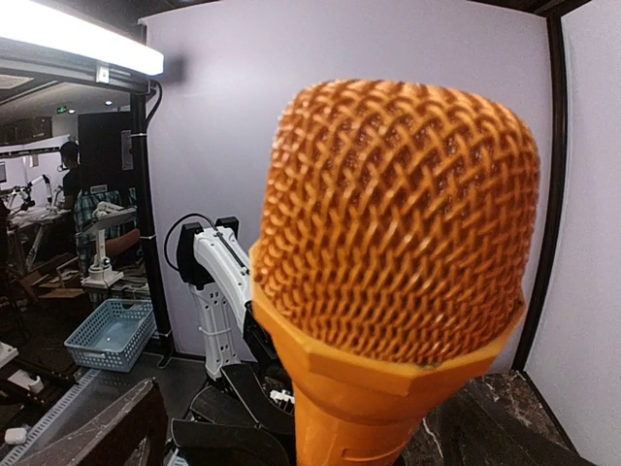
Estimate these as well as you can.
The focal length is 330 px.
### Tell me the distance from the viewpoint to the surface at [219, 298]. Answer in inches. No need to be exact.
Looks like 22 in.

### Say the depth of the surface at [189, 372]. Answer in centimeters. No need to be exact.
Estimated at 80 cm.

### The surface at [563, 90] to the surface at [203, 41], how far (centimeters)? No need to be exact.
Around 85 cm.

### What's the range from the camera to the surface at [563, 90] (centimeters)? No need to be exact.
Roughly 57 cm from the viewpoint.

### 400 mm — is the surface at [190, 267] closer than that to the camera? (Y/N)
N

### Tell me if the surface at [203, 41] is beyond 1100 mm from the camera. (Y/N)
N

